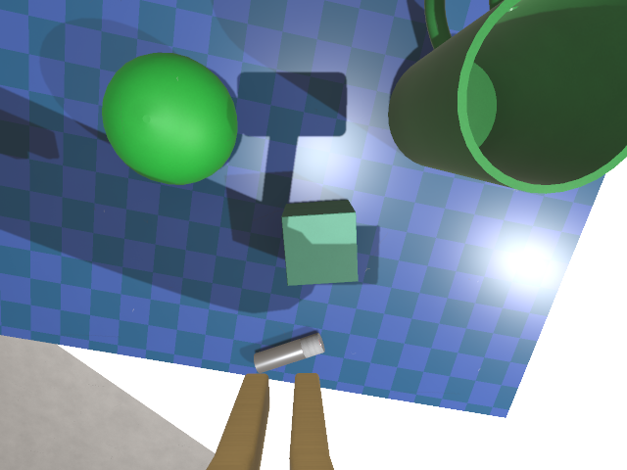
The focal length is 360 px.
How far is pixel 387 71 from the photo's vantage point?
217 mm

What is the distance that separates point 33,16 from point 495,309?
349 millimetres

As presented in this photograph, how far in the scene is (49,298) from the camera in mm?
254

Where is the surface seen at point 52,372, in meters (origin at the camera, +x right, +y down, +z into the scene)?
(-0.814, 0.429, 1.115)

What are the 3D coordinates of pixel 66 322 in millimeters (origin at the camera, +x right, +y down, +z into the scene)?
(-179, 64, 259)

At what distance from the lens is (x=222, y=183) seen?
23.4cm

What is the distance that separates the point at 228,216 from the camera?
24.0cm

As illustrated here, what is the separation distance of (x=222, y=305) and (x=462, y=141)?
0.195m

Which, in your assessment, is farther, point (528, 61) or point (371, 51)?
point (371, 51)

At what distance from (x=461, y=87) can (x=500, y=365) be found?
233 millimetres

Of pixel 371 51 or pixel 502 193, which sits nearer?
pixel 371 51

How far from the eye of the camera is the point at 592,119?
144mm

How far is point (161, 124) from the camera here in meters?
0.161

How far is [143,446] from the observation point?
1.193m

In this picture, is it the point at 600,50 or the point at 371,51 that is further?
the point at 371,51

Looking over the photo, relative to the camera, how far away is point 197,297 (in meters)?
0.255

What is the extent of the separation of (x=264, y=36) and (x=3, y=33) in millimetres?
153
